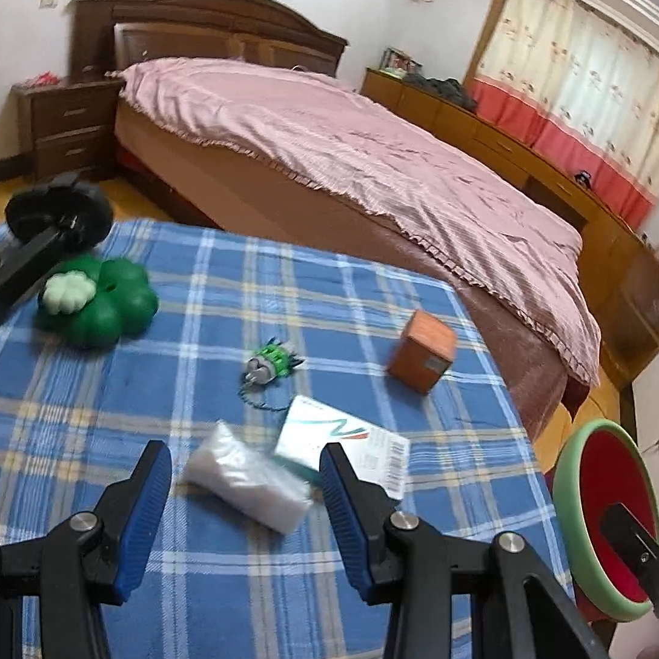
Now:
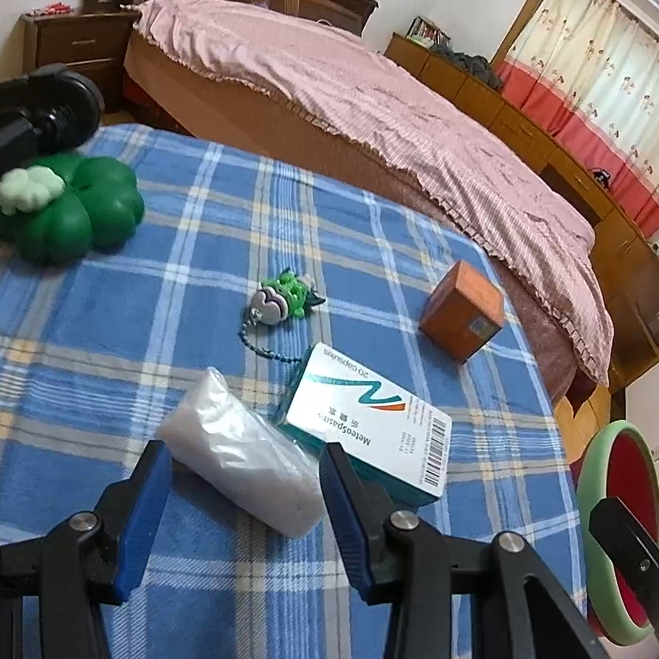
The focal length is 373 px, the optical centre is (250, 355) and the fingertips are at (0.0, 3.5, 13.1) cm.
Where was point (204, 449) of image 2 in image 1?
[218, 476]
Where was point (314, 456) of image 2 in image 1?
[299, 475]
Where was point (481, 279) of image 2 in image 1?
[434, 323]
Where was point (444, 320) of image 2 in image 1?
[405, 362]
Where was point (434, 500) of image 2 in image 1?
[398, 503]
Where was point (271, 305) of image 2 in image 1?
[260, 370]
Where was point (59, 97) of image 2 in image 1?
[76, 206]
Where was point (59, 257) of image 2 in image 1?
[98, 344]
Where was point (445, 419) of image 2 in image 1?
[403, 442]
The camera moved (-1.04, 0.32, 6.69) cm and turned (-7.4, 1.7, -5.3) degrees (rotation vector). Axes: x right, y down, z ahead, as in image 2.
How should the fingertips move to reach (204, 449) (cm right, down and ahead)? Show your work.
In image 1: (218, 476)
Lens distortion: too large to triangulate
Depth ≈ 13.1 cm
Right of the camera = (x - centre x) · depth / focal length = (204 - 250) · 13.1 / 373 = -1.6 cm
Down from the camera = (y - centre y) · depth / focal length = (449 - 355) · 13.1 / 373 = 3.3 cm
Offset = (right, down, depth) - fingertips = (-1.6, 3.3, 13.1) - (0.0, 3.5, 13.1) = (-1.6, -0.2, 0.0) cm
Between the fingers? yes
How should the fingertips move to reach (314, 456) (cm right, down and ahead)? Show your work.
In image 1: (299, 475)
Lens distortion: small
Corrected for the turn = (299, 475) rotated by (7.4, -1.7, 5.3) degrees = (278, 427)
Disparity in x = 278 - 314 = -36 px
Pixels from centre = 278 - 250 = 28 px
Depth = (focal length · move right - pixels from centre · move ahead) / disparity = (373 · (-1.04) - 28 · 6.69) / (-36) = (-387.92 - 187.32) / (-36) = -575.24 / (-36) = 16.0 cm
Right of the camera ≈ 2.9 cm
Down from the camera ≈ 4.5 cm
Offset = (right, down, depth) - fingertips = (2.9, 4.5, 16.0) - (0.0, 3.5, 13.1) = (2.9, 1.0, 2.9) cm
Between the fingers? no
